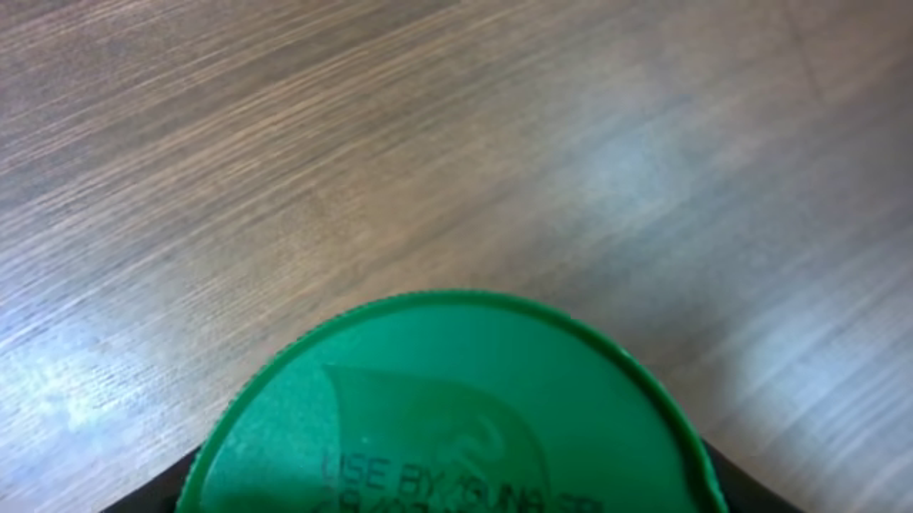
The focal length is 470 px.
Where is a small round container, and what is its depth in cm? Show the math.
Position in the image: (451, 403)
Endpoints: (234, 401), (674, 401)
Size in the image = 674 - 234 = 440 px
True size ~ 5.8 cm
Depth = focal length * true size / size in the image = 470 * 5.8 / 440 = 6.2 cm
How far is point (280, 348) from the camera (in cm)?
21.3
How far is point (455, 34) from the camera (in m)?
0.237
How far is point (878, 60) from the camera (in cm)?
30.4
